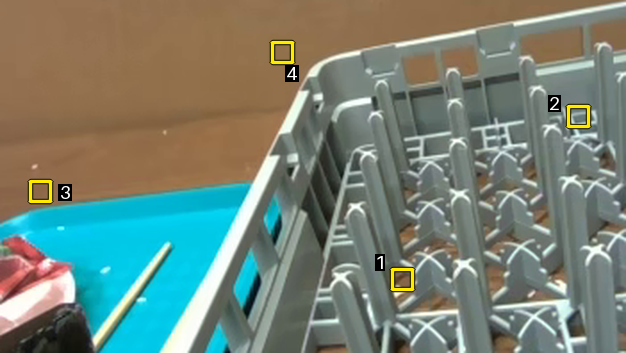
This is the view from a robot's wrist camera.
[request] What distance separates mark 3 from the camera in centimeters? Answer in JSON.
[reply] {"value_cm": 66.7}
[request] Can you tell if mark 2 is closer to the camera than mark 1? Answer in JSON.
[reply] {"value": false}
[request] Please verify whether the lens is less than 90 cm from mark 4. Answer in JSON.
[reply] {"value": true}
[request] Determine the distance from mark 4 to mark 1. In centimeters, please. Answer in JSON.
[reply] {"value_cm": 35.6}
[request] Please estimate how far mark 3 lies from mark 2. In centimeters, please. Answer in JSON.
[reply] {"value_cm": 56.0}
